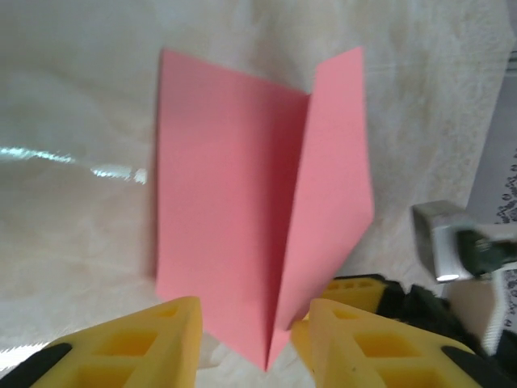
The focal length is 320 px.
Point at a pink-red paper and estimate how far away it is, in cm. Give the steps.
Position in the image: (266, 204)
Endpoints: (264, 368), (265, 81)
Size in pixels = √((265 − 264)² + (368 − 81)²) = 287 px
Actual size ≈ 17.0 cm
Distance = focal length × actual size / size in pixels = 320 × 17.0 / 287 = 19.0 cm
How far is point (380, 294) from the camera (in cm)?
20.7
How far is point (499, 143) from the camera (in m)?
0.641
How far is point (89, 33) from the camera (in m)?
0.105
